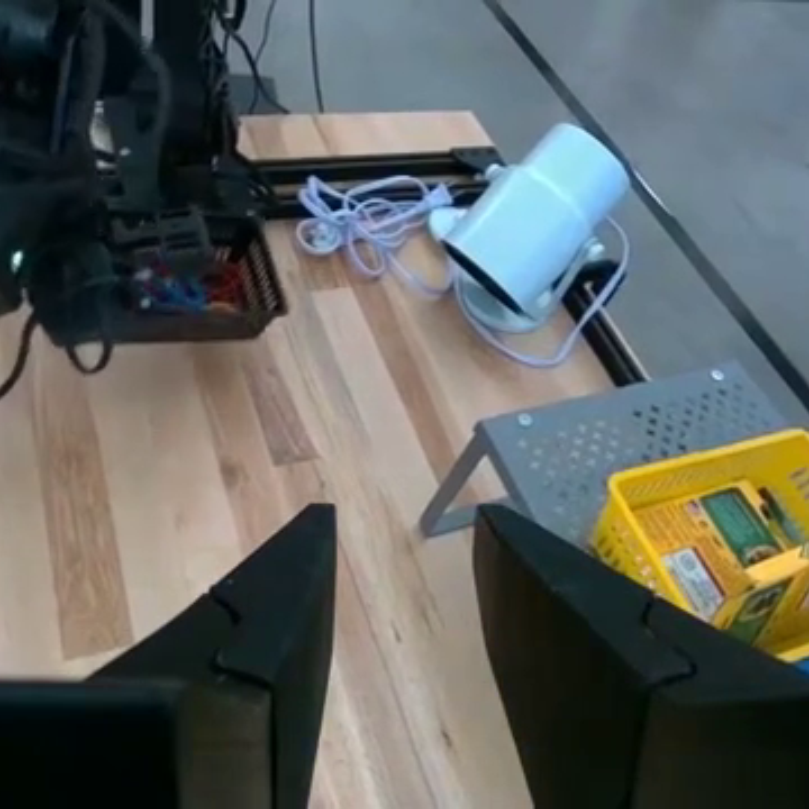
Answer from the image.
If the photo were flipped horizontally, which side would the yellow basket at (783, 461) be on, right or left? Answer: left
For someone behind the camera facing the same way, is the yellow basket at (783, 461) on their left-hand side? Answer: no
